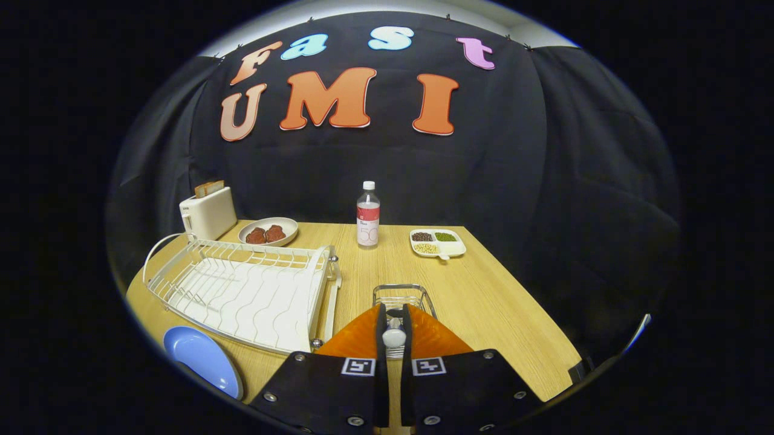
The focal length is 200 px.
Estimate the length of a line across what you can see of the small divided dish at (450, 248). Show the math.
Real size ≈ 14.9 cm
Edges: (411, 244), (464, 244)
Size in pixels = 464 - 411 = 53 px
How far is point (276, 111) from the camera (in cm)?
53.6
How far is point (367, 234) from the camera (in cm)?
49.3
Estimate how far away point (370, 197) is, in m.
0.468
